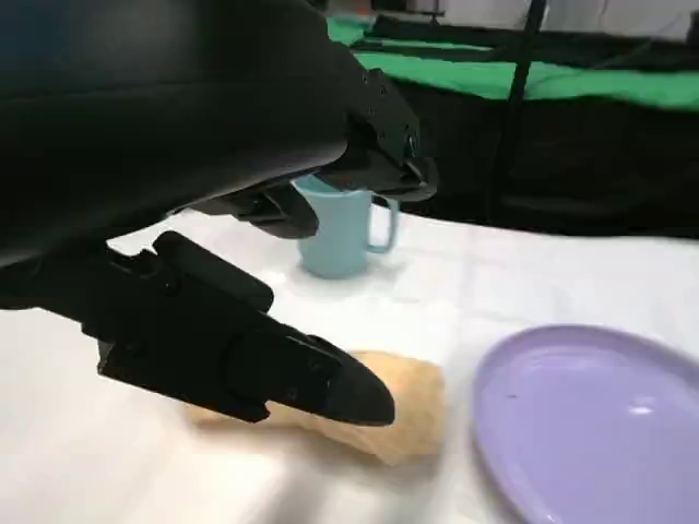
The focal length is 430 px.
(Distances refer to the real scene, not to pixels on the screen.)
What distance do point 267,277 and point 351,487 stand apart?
0.24 meters

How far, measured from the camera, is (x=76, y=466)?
0.27 metres

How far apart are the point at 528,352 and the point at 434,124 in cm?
61.8

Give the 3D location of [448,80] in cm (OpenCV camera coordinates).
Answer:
(17.6, -34.9, 81.0)

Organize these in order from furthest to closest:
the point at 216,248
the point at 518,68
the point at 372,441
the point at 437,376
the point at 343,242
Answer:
the point at 518,68, the point at 216,248, the point at 343,242, the point at 437,376, the point at 372,441

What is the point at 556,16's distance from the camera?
4.890ft

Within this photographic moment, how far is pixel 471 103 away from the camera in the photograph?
803mm

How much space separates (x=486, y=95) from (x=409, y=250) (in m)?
0.45

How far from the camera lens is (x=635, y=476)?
0.26m

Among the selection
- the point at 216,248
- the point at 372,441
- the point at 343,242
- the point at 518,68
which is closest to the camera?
the point at 372,441

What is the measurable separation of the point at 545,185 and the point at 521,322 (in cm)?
52.8

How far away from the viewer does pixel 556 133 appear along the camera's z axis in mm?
775

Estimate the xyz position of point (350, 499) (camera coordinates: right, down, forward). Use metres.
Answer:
(-0.003, 0.141, 0.255)

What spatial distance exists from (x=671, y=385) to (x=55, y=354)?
0.49 metres

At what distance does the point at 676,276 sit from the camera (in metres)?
0.45

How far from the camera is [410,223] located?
549 mm

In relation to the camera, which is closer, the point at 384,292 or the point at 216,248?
the point at 384,292

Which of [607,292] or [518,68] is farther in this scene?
[518,68]

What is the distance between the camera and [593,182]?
30.88 inches

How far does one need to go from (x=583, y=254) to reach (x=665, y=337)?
5.38 inches

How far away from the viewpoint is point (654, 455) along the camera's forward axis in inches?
10.74

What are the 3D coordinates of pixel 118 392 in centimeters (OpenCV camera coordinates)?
(-17.9, 9.8, 32.3)

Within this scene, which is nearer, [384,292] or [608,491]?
[608,491]
